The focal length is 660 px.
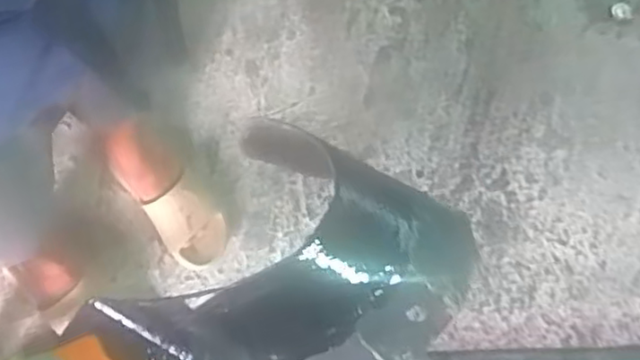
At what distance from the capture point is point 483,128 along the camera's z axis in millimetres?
1387

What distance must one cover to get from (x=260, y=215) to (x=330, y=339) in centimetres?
87.2

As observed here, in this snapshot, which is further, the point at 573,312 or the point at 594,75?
the point at 594,75

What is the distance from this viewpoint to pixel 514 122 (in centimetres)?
140.9

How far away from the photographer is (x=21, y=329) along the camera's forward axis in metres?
1.064

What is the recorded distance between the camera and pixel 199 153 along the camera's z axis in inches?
49.53

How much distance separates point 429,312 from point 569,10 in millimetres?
1293

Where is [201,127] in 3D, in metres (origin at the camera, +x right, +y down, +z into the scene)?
(-0.237, -0.102, 1.271)

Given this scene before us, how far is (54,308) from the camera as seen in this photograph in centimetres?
102.7

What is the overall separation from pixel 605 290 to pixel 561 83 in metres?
0.402

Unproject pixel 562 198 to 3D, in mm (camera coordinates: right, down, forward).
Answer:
(427, 28, 1384)

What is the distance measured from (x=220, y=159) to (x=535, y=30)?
0.721 meters

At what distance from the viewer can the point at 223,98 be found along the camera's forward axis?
129.8 cm

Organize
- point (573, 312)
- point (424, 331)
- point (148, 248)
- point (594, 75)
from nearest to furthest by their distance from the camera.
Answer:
point (424, 331) < point (148, 248) < point (573, 312) < point (594, 75)

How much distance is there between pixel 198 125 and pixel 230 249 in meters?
0.256

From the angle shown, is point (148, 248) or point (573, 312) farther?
point (573, 312)

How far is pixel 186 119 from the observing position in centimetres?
128.3

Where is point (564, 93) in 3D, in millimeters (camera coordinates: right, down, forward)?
(457, -177, 1449)

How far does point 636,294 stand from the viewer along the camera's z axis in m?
1.349

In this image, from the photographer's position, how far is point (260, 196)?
1.243 metres

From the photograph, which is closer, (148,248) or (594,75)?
(148,248)

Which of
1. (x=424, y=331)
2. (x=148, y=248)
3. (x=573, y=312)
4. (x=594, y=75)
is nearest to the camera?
(x=424, y=331)

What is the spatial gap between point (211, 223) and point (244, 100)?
0.277 m
